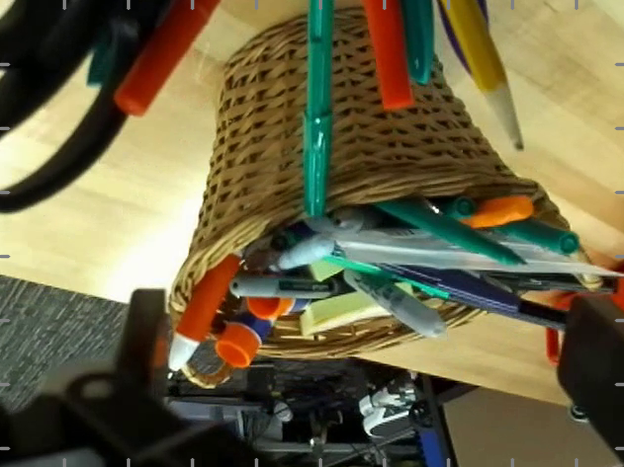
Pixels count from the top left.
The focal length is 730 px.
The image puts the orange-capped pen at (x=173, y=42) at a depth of 17 centimetres.
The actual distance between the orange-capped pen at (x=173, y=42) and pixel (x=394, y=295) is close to 16 centimetres.
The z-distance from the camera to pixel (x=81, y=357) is 312 centimetres.
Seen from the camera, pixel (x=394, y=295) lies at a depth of 30 centimetres.
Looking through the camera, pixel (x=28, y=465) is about 10 centimetres away.
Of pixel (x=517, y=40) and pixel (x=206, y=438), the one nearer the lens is pixel (x=206, y=438).
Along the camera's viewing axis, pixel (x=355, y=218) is 27 centimetres out.
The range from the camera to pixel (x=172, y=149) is 41 centimetres.
